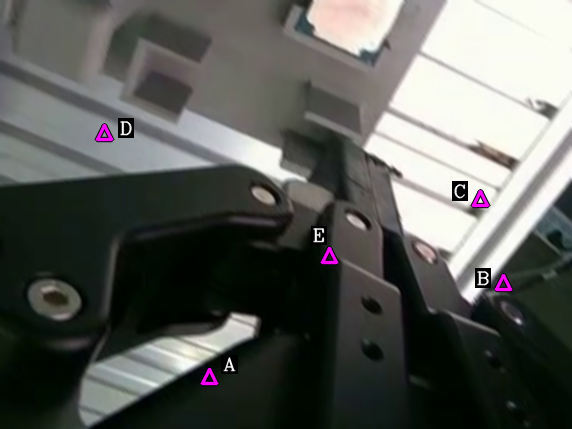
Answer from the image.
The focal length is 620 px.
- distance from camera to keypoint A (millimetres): 77
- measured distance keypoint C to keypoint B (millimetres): 1113
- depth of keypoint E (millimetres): 104
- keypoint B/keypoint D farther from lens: keypoint B
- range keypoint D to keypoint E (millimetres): 319
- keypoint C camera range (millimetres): 401
